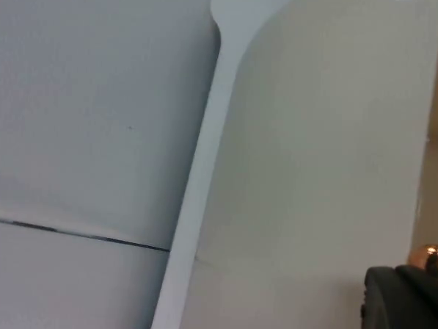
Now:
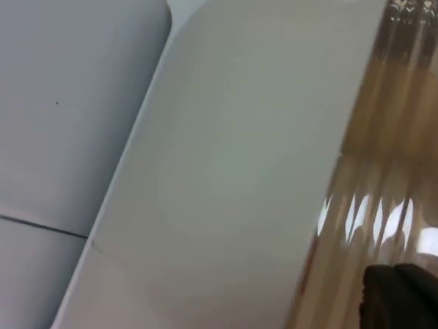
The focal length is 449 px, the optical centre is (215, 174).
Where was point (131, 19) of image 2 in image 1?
[182, 40]
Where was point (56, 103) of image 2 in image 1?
[128, 128]
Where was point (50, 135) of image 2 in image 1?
[125, 158]
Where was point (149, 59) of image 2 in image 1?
[202, 75]
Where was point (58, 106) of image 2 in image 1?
[129, 130]
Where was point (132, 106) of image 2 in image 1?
[191, 121]
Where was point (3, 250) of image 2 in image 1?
[97, 268]
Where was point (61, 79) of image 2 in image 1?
[129, 106]
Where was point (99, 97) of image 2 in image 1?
[162, 117]
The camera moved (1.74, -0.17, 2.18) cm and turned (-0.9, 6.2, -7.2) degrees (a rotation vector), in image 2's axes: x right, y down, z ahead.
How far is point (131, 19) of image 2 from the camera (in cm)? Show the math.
Match in image 1: (182, 40)
Lens distortion: small
Corrected for the turn = (182, 40) rotated by (0.9, -6.2, 7.2) degrees = (150, 24)
Shift in x = 150 - 131 = 19 px
Pixels from centre = 150 - 215 = -65 px
Depth = (focal length · move right - pixels from centre · move ahead) / shift = (449 · 1.74 - (-65) · 2.18) / 19 = (781.26 - (-141.7)) / 19 = 922.96 / 19 = 48.6 cm
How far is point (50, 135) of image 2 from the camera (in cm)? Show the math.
Match in image 1: (125, 158)
Lens distortion: small
Corrected for the turn = (125, 158) rotated by (0.9, -6.2, 7.2) degrees = (76, 136)
Shift in x = 76 - 50 = 26 px
Pixels from centre = 76 - 215 = -139 px
Depth = (focal length · move right - pixels from centre · move ahead) / shift = (449 · 1.74 - (-139) · 2.18) / 26 = (781.26 - (-303.02)) / 26 = 1084.28 / 26 = 41.7 cm
